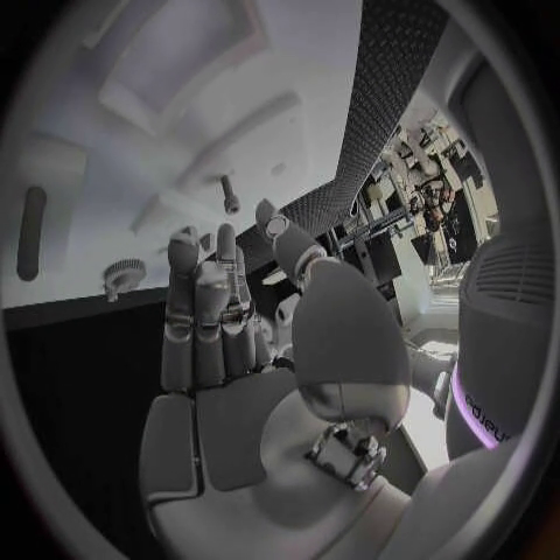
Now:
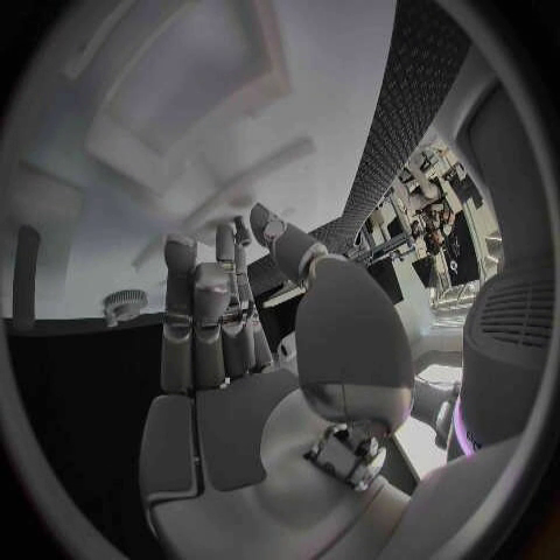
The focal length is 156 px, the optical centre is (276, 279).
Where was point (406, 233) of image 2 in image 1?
[405, 209]
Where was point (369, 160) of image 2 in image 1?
[356, 118]
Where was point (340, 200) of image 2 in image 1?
[331, 160]
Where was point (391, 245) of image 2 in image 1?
[389, 219]
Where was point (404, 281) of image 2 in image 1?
[403, 258]
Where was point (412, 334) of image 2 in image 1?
[410, 310]
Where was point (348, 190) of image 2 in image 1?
[338, 150]
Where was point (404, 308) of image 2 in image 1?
[402, 284]
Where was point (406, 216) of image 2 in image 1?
[405, 192]
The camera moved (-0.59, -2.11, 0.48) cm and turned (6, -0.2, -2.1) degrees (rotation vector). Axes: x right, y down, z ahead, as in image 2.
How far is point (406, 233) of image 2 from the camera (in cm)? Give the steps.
Same point in image 1: (405, 209)
Lens distortion: too large to triangulate
Depth ≈ 94.4 cm
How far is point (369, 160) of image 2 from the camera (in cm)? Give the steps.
Same point in image 1: (356, 118)
Lens distortion: too large to triangulate
Depth ≈ 12.9 cm
